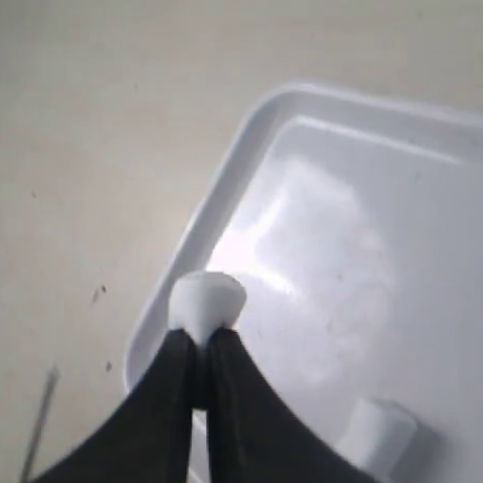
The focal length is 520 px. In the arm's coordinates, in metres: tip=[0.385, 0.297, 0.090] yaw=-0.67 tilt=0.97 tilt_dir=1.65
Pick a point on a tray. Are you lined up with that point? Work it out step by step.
Tray: at (417, 253)
Spot straight below the gripper: (392, 375)
Offset right in the picture ≈ 0.012 m
Offset up in the picture ≈ 0.046 m
Picture right, in the arm's axes = (cos(yaw), sin(yaw)) = (cos(-0.67), sin(-0.67)) = (0.784, -0.621)
Picture up, in the arm's axes = (-sin(yaw), cos(yaw)) = (0.621, 0.784)
Move = offset right × picture right + offset up × picture up = 0.012 × (0.784, -0.621) + 0.046 × (0.621, 0.784) = (0.038, 0.029) m
New position = tip + move = (0.385, 0.297) + (0.038, 0.029) = (0.423, 0.326) m
Length of the move = √(0.038² + 0.029²) = 0.048 m
Lined up (within 0.02 m)? 0.048 ≥ 0.02, so no
